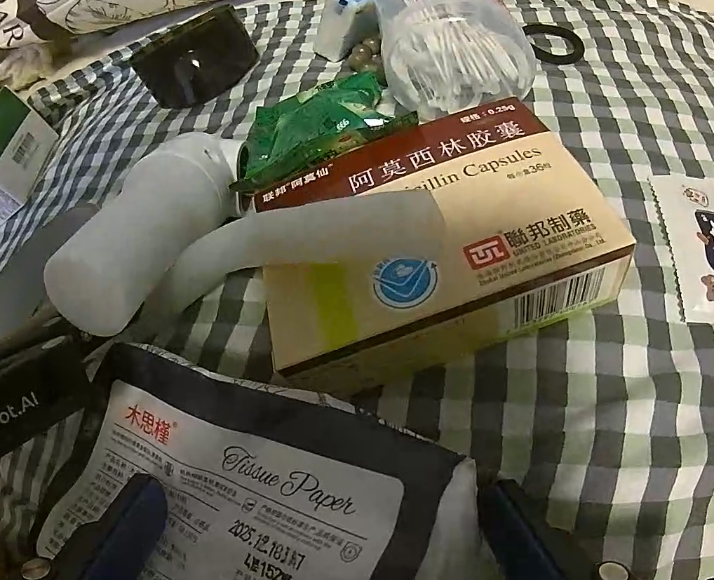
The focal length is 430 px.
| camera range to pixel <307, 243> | 12 centimeters. |
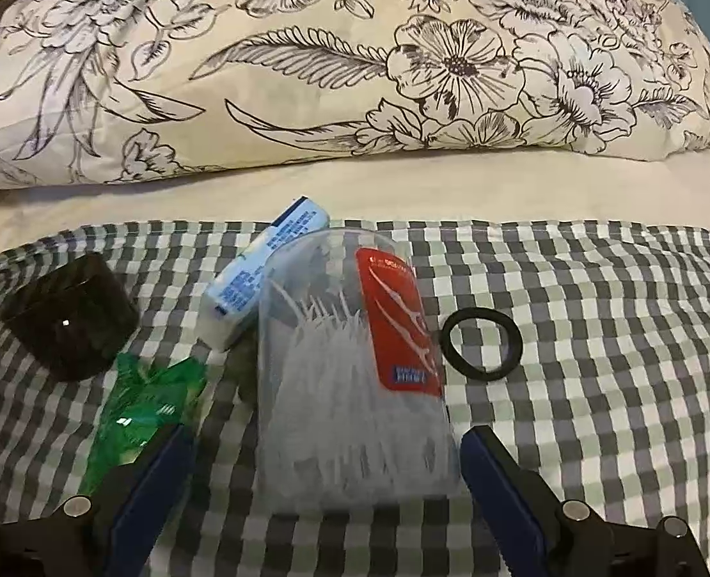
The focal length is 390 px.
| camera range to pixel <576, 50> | 25 centimeters. |
